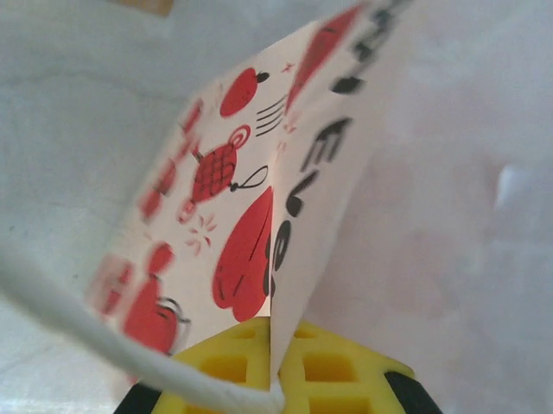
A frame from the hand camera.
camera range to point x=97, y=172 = 298 mm
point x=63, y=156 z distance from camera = 286 mm
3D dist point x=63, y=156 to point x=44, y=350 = 159 mm
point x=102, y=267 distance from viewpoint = 294 mm
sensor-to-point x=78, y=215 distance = 289 mm
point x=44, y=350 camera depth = 269 mm
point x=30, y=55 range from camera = 280 mm
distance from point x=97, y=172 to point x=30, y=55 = 108 mm
